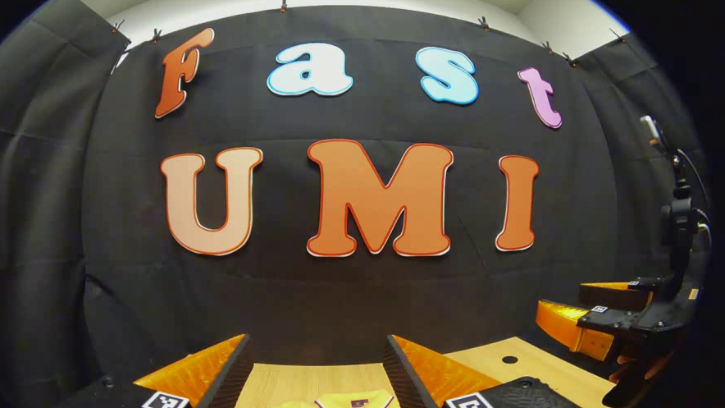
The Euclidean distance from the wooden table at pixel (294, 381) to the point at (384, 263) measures 0.435 m.
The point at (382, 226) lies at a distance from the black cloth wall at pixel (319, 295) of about 0.260 m.
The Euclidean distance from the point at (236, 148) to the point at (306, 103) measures 0.234 m.
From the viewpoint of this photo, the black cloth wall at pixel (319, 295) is 0.635 m away.
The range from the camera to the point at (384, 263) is 0.657 m.
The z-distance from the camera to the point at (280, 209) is 0.632 m.
